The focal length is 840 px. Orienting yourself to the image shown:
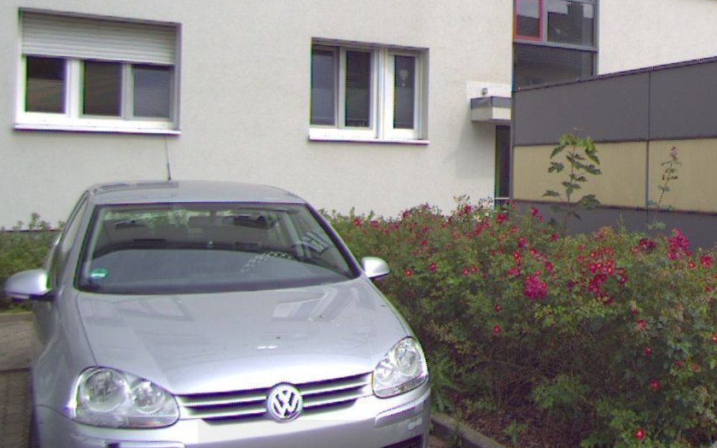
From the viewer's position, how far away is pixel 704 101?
5827mm

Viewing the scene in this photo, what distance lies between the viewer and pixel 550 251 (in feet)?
18.3

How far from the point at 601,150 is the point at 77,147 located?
6.62 m

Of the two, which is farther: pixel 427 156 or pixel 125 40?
pixel 427 156

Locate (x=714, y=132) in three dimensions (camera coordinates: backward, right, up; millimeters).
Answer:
(-5687, 2556, 620)

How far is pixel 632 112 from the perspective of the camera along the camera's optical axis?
21.4ft

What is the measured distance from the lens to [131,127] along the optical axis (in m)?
11.1

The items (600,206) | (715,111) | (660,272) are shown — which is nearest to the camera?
(660,272)

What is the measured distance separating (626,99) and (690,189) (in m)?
1.07

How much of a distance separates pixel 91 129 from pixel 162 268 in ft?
16.3

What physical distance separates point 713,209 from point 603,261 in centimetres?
197

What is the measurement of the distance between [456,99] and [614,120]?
589 centimetres

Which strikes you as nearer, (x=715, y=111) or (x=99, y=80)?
(x=715, y=111)

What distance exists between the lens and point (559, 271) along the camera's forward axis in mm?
5149

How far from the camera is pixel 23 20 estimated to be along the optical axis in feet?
35.8

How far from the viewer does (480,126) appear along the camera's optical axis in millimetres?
12702

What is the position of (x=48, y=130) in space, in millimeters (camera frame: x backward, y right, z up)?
(-10858, -3514, 1085)

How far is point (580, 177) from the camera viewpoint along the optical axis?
7287 mm

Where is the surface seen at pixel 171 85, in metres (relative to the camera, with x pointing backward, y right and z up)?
(-11.46, -2.32, 1.72)

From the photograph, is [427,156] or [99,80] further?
[427,156]

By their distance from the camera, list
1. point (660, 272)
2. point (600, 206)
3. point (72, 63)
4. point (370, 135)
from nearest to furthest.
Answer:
point (660, 272), point (600, 206), point (72, 63), point (370, 135)

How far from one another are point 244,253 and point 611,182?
10.1 feet

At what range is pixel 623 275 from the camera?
418 cm
